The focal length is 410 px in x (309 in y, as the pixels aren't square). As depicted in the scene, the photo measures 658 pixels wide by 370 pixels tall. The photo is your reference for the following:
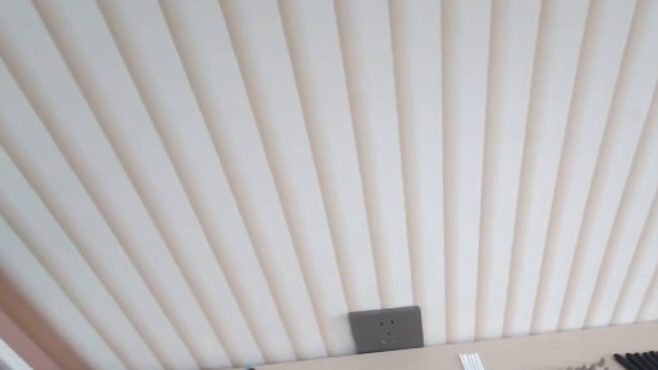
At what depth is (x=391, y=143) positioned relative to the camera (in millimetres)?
1002

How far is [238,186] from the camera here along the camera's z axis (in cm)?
41.3

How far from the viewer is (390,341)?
1.562 feet

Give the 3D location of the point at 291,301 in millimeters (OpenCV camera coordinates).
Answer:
(-44, 176, 466)

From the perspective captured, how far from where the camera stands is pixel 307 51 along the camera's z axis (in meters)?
0.963

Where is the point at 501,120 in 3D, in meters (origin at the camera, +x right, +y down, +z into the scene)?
(0.378, -0.192, 0.896)

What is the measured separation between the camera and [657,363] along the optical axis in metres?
0.357

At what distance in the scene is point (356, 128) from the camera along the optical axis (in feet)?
3.303

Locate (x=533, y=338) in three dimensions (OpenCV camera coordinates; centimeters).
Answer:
(26.3, 26.4, 45.3)

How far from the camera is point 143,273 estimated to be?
1.563 ft

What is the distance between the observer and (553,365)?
0.390 metres

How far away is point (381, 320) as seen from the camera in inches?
18.25
